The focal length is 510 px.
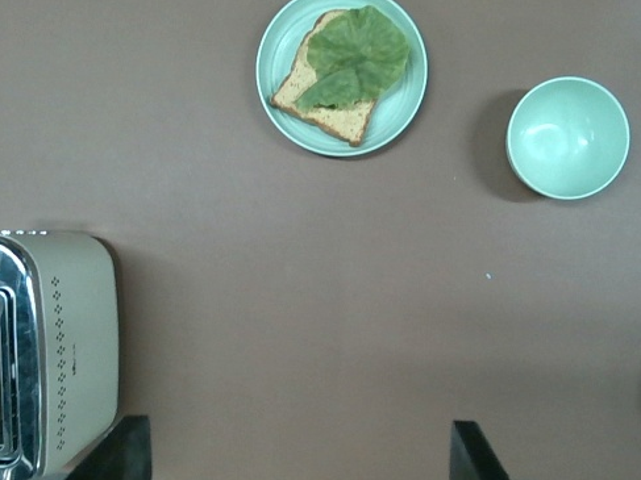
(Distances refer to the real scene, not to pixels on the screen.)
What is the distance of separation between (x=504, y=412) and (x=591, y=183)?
291 millimetres

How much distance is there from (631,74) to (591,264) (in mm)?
235

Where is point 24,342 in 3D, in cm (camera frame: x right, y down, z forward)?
(-26.3, 9.1, 45.4)

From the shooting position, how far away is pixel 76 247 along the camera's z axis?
0.554 m

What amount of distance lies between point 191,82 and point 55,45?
6.80 inches

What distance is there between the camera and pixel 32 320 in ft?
1.491

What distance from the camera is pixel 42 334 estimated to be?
1.512 ft

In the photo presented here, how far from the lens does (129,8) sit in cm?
63.0

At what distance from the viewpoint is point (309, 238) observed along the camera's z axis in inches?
24.46

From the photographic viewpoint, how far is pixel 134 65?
24.77 inches

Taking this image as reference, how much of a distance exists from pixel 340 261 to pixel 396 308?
0.090 metres

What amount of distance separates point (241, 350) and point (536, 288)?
1.206ft

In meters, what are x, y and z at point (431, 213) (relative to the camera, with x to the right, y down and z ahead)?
(0.134, -0.032, 0.616)

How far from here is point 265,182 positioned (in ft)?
2.045

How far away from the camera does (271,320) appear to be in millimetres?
623

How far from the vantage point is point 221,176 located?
625mm

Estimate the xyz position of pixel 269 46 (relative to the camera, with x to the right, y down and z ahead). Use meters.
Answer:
(-0.060, -0.227, 0.607)

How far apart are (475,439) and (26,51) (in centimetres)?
70.1
